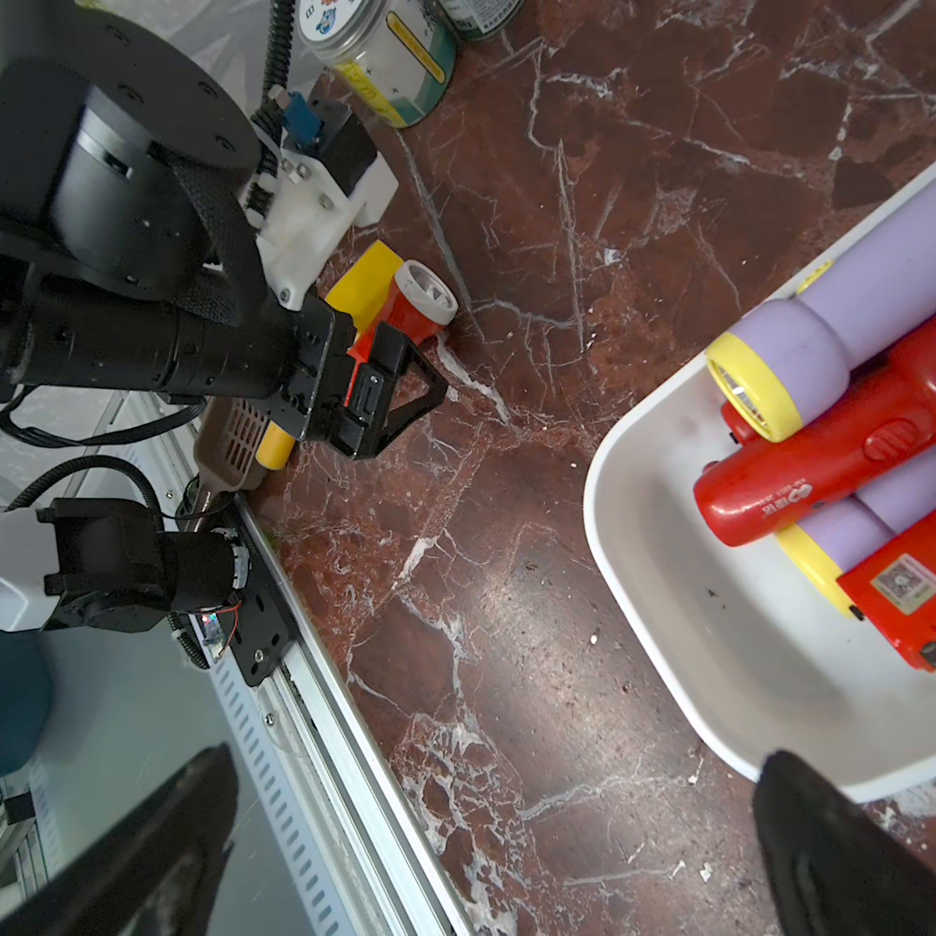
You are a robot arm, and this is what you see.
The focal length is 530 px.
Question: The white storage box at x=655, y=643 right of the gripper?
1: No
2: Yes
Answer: 2

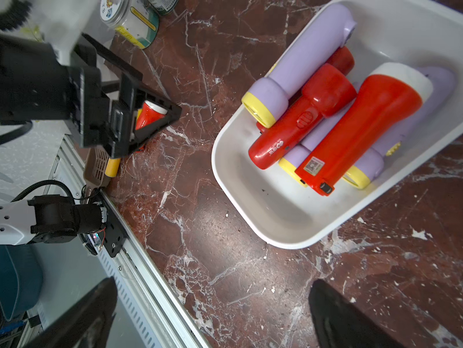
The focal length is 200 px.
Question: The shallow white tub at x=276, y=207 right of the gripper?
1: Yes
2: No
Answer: 1

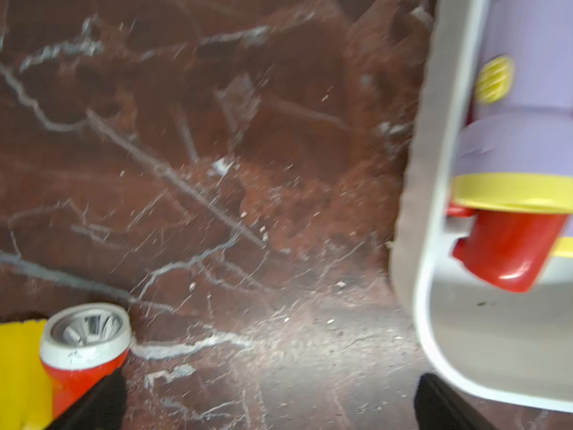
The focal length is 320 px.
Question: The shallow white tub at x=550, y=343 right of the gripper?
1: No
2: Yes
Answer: 2

